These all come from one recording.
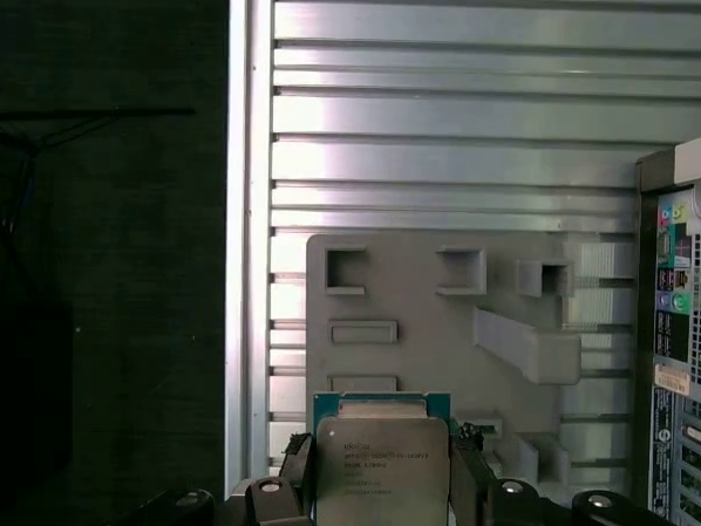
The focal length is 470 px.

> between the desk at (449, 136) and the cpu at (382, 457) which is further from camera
The desk.
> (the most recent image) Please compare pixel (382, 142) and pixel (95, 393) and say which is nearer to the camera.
Pixel (382, 142).
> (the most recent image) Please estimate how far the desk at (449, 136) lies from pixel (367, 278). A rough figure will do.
Roughly 6 inches.
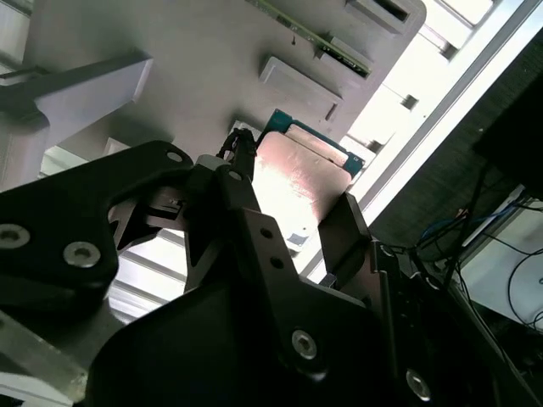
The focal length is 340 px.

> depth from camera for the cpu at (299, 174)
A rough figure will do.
Roughly 6 inches.
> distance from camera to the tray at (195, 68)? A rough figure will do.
Roughly 9 inches.
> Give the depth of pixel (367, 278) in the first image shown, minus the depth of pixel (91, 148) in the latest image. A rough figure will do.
5 inches.
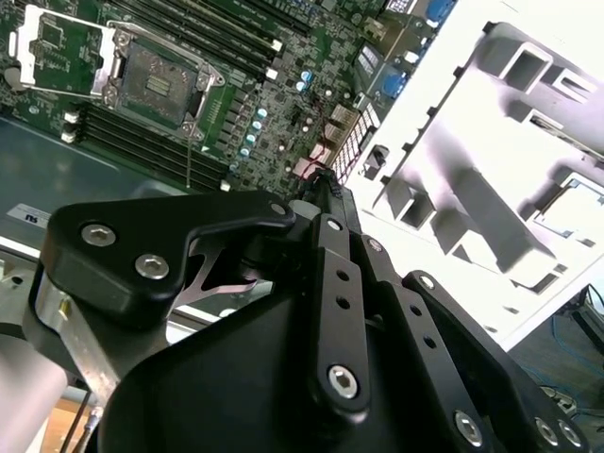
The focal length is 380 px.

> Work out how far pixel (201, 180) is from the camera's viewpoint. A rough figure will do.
Roughly 15 inches.
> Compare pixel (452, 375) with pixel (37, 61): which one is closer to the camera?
Pixel (452, 375).
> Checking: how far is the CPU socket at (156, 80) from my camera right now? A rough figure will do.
Roughly 13 inches.
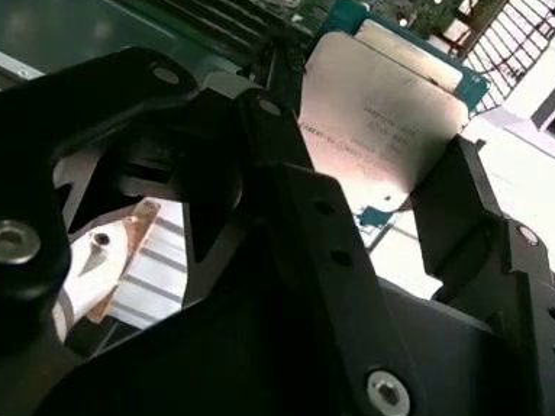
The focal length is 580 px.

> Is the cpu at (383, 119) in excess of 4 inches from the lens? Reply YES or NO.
YES.
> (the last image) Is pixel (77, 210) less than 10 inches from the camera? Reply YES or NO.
YES.
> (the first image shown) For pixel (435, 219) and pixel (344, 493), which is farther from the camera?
Pixel (435, 219).
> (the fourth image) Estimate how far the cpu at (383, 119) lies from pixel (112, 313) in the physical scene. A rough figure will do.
Roughly 20 inches.
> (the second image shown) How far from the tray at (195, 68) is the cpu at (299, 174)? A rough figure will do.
Roughly 5 inches.
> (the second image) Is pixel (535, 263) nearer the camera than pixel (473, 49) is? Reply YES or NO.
NO.
